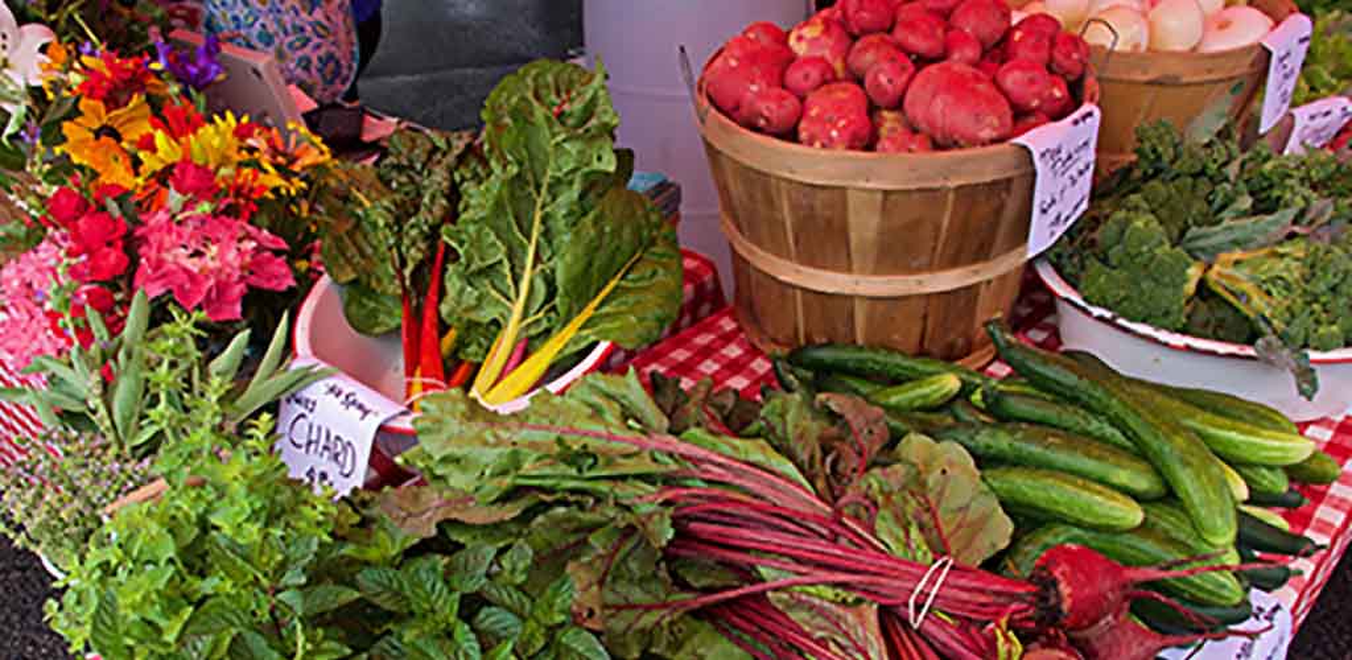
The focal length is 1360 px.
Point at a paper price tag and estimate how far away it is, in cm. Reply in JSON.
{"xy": [1060, 174], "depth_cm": 151.5}
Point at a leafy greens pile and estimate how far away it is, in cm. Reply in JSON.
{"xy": [555, 229], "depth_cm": 157.4}
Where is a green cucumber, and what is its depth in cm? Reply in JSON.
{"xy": [1217, 425], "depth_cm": 137.2}
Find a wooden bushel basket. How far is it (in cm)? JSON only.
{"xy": [870, 238], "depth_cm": 152.4}
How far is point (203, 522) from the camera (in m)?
1.11
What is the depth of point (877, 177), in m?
1.46
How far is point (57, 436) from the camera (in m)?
1.38
